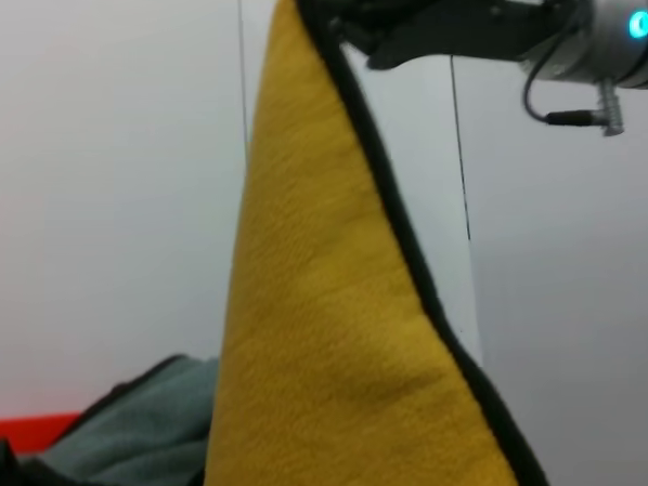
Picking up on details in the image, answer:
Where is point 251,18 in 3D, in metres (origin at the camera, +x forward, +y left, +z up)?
(0.677, 0.073, 0.229)

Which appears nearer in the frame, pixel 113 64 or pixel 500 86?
pixel 113 64

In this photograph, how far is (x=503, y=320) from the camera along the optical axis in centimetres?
83.6

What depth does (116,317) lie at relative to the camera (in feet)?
1.68

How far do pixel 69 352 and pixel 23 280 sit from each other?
0.06 m

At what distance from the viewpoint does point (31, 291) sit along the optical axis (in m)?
0.47

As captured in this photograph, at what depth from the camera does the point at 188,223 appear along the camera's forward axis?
57.4 centimetres

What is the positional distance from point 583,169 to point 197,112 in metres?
0.48

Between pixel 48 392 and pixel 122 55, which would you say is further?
pixel 122 55

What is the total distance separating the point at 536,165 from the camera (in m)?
0.84

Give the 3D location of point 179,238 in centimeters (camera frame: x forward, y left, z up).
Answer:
(56.5, 12.4, 0.4)

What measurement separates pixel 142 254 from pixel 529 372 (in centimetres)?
50.3

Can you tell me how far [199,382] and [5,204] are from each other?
206mm

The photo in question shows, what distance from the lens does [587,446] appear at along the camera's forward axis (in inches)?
29.93

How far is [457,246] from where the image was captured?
86.0 cm

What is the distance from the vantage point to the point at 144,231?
54.3 cm

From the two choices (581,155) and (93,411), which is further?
(581,155)
